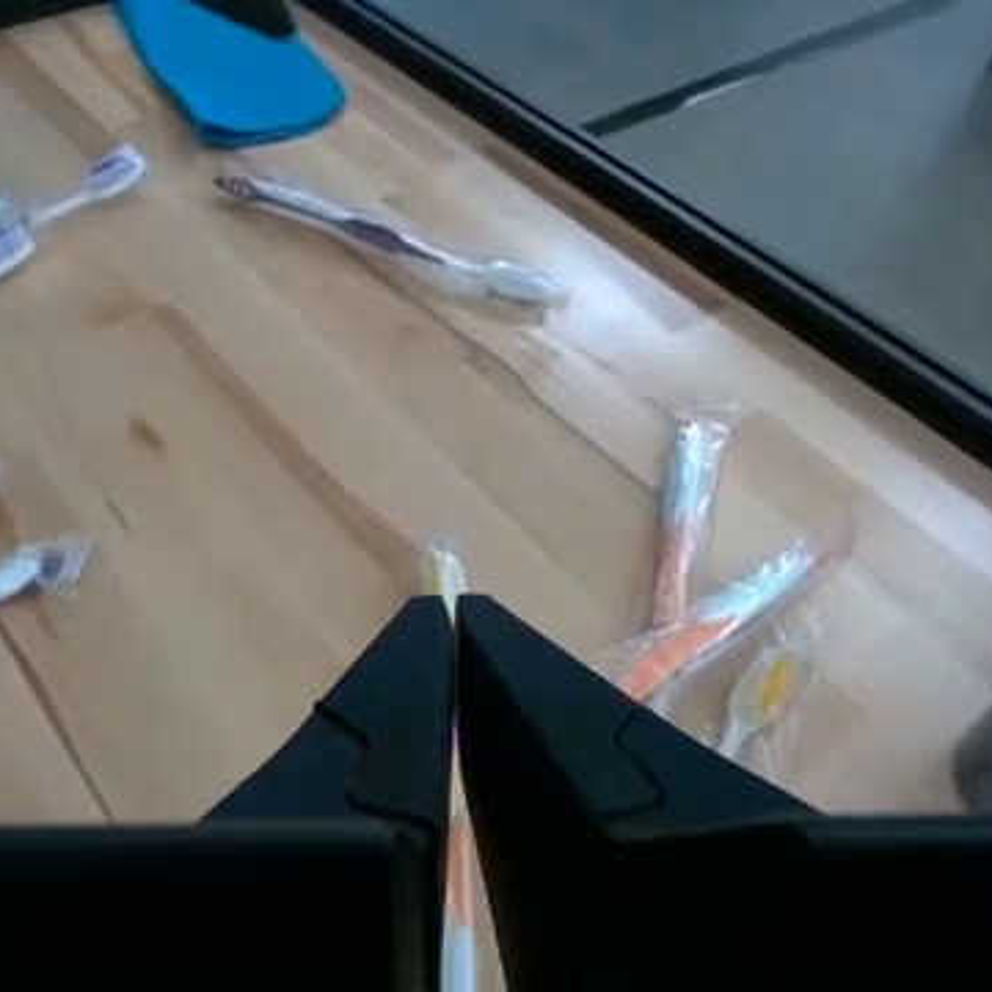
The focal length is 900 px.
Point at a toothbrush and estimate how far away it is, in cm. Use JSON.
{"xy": [478, 276], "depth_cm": 42.8}
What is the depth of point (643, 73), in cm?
239.5
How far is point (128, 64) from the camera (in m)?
0.55
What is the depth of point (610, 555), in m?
0.34
